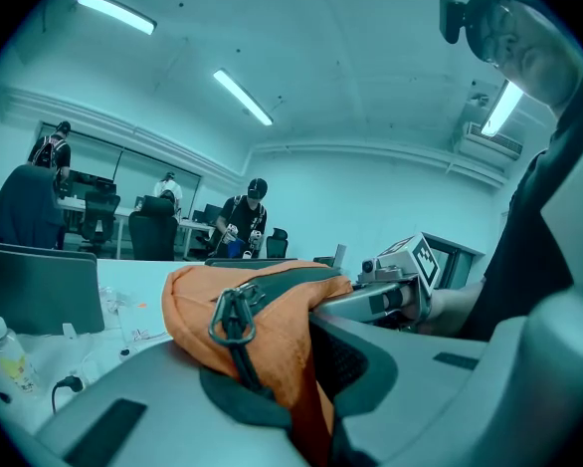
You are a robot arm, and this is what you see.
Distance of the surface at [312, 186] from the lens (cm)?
266 cm
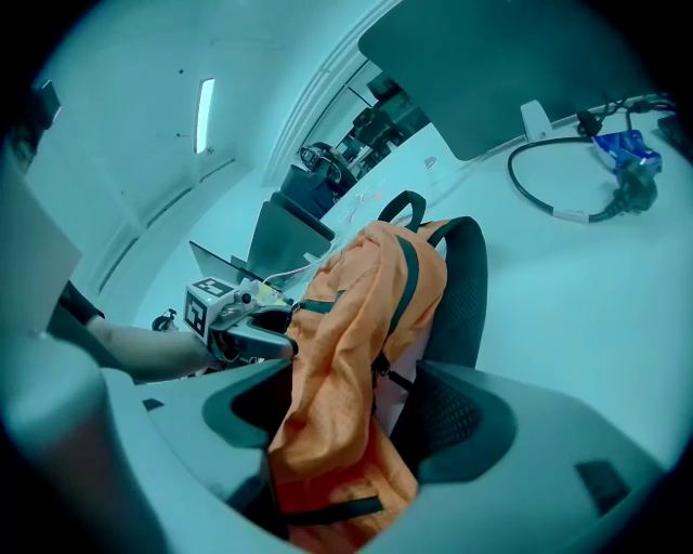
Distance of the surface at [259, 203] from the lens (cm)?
292 cm
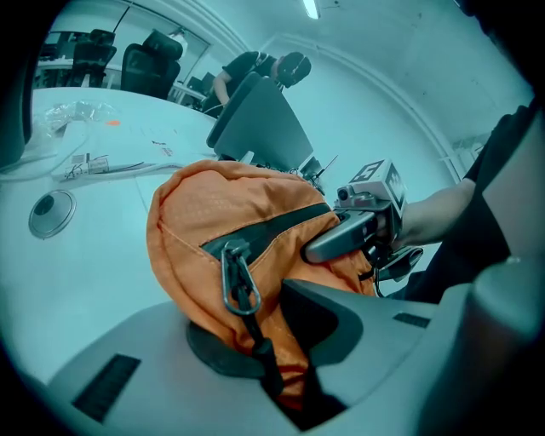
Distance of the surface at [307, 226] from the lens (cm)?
12 cm
